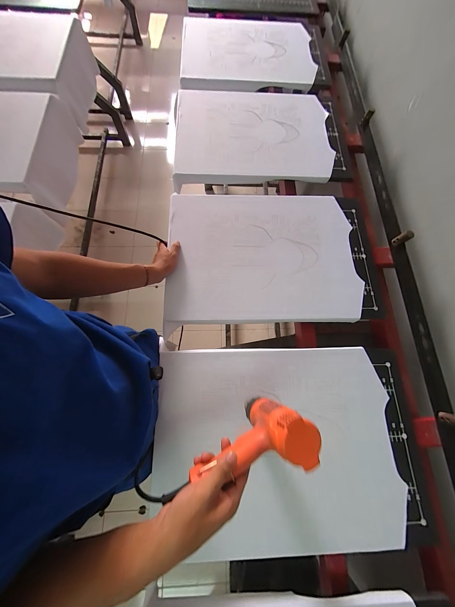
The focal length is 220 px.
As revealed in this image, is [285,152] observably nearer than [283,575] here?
No

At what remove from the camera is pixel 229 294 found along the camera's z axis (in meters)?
0.61

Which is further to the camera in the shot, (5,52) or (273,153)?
(5,52)

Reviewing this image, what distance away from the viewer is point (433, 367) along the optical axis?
1.881 feet

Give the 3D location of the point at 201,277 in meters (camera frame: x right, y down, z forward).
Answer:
(-0.074, -0.072, 0.629)

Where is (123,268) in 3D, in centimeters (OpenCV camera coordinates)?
(-23.4, -7.9, 49.7)

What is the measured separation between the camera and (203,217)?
0.68 metres

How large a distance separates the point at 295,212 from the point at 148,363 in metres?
0.60

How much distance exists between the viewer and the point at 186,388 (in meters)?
0.53

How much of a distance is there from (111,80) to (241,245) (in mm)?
2376

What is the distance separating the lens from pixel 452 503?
618 millimetres

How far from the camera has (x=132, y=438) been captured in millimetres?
340

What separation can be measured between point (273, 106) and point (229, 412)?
104.1cm

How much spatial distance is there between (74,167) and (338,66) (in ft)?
4.30

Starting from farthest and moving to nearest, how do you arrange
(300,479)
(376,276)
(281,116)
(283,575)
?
(281,116), (376,276), (283,575), (300,479)

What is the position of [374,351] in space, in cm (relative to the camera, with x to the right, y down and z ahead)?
(39.1, 12.8, 58.8)

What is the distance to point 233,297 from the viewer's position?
60.7cm

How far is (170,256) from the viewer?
1.943 feet

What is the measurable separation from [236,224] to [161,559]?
67.9cm

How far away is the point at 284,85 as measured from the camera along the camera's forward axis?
0.96 m

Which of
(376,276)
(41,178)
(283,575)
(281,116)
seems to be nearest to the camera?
(283,575)

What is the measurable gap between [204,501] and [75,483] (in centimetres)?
14.3

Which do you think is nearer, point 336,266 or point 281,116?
point 336,266
